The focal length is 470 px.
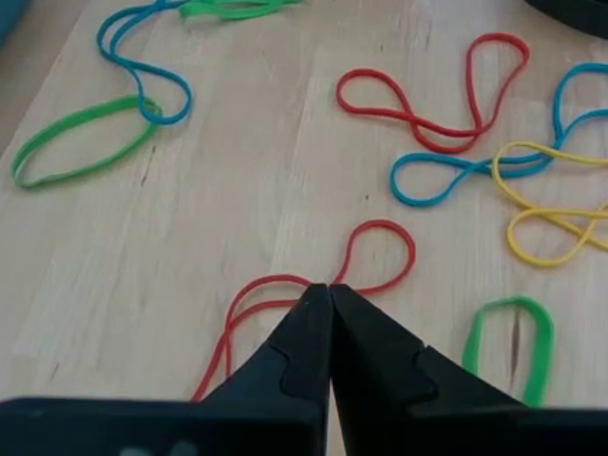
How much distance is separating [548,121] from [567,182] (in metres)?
0.036

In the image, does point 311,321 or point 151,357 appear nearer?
point 311,321

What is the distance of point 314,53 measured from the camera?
0.253 meters

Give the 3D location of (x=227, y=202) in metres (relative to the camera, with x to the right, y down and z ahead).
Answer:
(-0.035, -0.011, 0.207)

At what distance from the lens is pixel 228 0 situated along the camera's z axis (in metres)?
0.267

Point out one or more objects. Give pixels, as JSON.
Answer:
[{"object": "red band", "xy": [360, 255]}]

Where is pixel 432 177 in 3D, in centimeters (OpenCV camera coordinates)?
(5.8, -2.3, 21.7)

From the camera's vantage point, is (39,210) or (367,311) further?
(39,210)

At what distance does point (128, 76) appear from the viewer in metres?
0.242

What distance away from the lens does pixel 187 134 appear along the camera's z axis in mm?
225

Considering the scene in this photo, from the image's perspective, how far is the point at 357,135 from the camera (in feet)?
0.745

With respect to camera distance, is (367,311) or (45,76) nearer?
(367,311)

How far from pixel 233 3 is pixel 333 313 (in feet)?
0.780

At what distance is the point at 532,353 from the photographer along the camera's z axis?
18.0 cm

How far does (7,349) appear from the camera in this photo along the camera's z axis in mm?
174

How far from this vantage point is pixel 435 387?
62 mm

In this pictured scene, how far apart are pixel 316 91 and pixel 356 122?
2.9 cm
